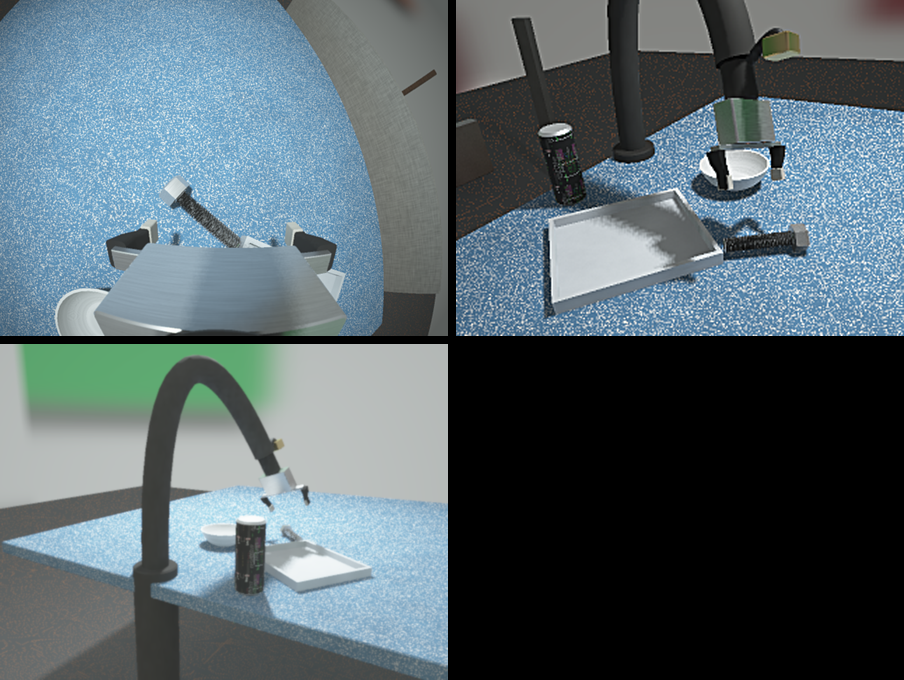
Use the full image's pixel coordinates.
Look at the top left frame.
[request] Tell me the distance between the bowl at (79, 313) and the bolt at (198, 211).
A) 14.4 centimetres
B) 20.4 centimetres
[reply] B) 20.4 centimetres
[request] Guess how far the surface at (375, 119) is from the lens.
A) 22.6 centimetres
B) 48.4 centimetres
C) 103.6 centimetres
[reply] B) 48.4 centimetres
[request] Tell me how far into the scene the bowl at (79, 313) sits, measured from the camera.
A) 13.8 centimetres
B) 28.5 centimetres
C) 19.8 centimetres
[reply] A) 13.8 centimetres
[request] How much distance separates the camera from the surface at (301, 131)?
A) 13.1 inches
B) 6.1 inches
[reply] A) 13.1 inches
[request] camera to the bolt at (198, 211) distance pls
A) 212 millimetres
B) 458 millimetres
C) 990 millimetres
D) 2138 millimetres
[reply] A) 212 millimetres
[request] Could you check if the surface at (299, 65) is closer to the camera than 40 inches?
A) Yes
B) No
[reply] A) Yes
